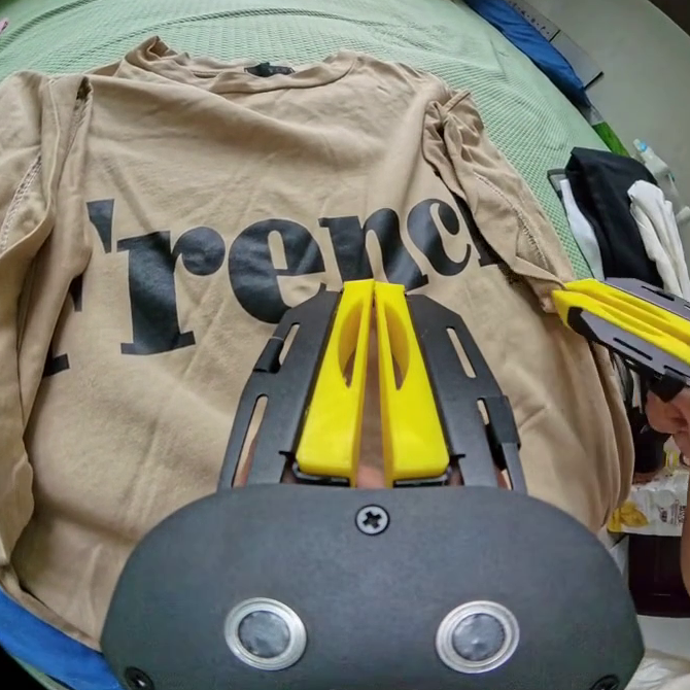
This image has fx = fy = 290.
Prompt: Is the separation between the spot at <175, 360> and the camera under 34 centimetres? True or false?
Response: true

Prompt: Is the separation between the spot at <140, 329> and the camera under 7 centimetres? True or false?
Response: false

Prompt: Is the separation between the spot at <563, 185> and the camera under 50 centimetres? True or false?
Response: true

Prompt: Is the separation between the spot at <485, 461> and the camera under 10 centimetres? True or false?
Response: true

